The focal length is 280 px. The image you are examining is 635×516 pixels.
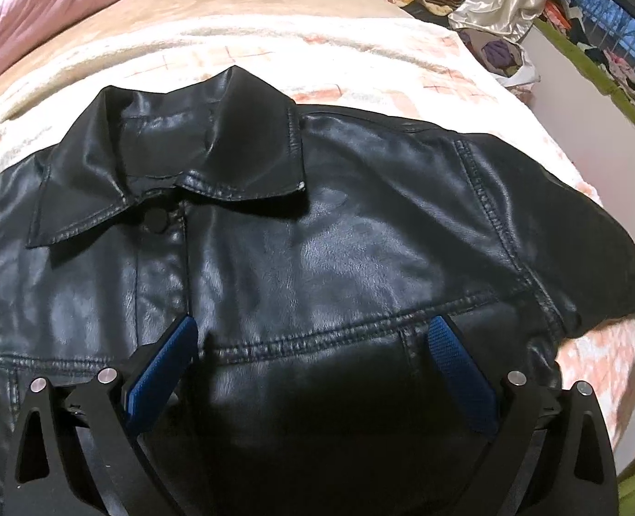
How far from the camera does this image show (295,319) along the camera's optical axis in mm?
140

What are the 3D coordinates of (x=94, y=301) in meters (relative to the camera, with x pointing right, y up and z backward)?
(-0.123, -0.027, -0.120)

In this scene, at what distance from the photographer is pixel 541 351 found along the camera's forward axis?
0.133m

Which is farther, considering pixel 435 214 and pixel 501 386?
pixel 435 214

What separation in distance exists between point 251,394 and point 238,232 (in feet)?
0.284

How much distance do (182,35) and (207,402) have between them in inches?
16.12

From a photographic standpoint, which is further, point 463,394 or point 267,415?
point 267,415

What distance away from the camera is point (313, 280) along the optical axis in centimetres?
15.0

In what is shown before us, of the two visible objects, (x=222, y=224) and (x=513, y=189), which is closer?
(x=222, y=224)

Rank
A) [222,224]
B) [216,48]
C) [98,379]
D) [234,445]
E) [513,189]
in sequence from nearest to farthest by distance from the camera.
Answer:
[98,379] < [234,445] < [222,224] < [513,189] < [216,48]

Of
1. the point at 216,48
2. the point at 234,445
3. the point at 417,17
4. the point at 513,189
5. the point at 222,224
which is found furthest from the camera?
the point at 417,17

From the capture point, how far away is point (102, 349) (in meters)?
0.112

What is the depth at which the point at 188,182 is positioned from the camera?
5.76 inches

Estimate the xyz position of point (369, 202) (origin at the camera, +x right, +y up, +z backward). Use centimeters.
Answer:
(3.2, 3.5, -17.3)

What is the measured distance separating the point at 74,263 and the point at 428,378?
0.214 metres

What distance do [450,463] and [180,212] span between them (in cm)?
21.1

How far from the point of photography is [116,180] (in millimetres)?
137

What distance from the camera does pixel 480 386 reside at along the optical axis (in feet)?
0.225

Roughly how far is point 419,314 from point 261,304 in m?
0.084

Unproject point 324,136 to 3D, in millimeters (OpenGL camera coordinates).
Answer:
(5, 88, -193)

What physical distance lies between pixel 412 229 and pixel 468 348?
96mm

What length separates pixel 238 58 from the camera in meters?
0.253

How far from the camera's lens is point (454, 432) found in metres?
0.121
